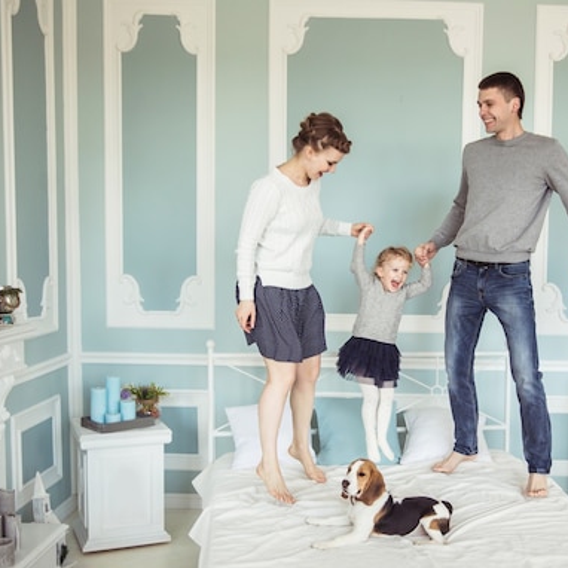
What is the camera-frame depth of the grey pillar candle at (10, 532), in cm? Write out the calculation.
Edge pixels: (14, 513), (16, 551)
Actual span across the line of sight ≈ 14.6 cm
Apparent span = √((16 - 14)² + (551 - 513)²) = 38 px
Focal length ≈ 860 px
Depth = focal length × actual span / apparent span = 860 × 14.6 / 38 = 330.4 cm
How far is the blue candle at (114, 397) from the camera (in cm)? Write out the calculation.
Edge pixels: (113, 376), (113, 413)
Actual span across the line of sight ≈ 18.1 cm
Apparent span = 413 - 376 = 37 px
Depth = focal length × actual span / apparent span = 860 × 18.1 / 37 = 420.7 cm
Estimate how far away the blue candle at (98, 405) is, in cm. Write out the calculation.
Edge pixels: (98, 386), (97, 423)
Actual span across the line of sight ≈ 17.8 cm
Apparent span = √((98 - 97)² + (423 - 386)²) = 37 px
Depth = focal length × actual span / apparent span = 860 × 17.8 / 37 = 413.7 cm
